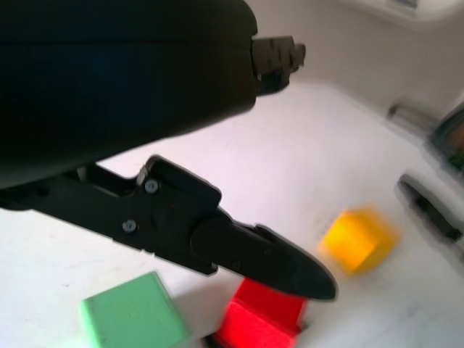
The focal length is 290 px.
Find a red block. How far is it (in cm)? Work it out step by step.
Position in the image: (261, 319)
Edge pixels: (226, 310), (297, 334)
Size in the image = √((297 − 226)² + (334 − 310)²) = 75 px
Actual size ≈ 4.6 cm
Depth = focal length × actual size / size in the image = 290 × 4.6 / 75 = 17.8 cm
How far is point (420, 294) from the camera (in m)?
0.28
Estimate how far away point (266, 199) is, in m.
0.32
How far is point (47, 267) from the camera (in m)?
0.21
